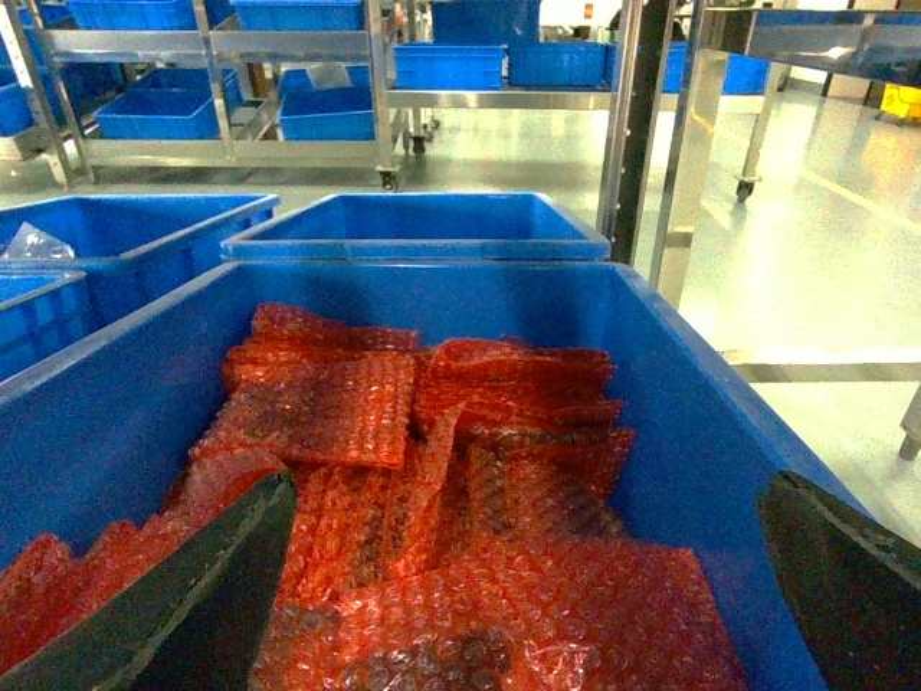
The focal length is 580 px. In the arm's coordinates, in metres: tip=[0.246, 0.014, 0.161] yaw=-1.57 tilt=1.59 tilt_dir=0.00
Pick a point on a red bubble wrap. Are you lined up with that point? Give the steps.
Red bubble wrap: at (433, 477)
Going straight down, the gripper lands: below the picture
Error right in the picture ≈ -0.033 m
Error up in the picture ≈ 0.179 m
Picture right, in the arm's axes = (cos(yaw), sin(yaw)) = (cos(-1.57), sin(-1.57)) = (0.001, -1.000)
Picture up, in the arm's axes = (-sin(yaw), cos(yaw)) = (1.000, 0.001)
Move = error right × picture right + error up × picture up = -0.033 × (0.001, -1.000) + 0.179 × (1.000, 0.001) = (0.179, 0.033) m
Target = tip + move = (0.246, 0.014) + (0.179, 0.033) = (0.425, 0.047) m
Distance to move = √(0.179² + 0.033²) = 0.182 m
Lined up (within 0.02 m)? 0.182 ≥ 0.02, so no
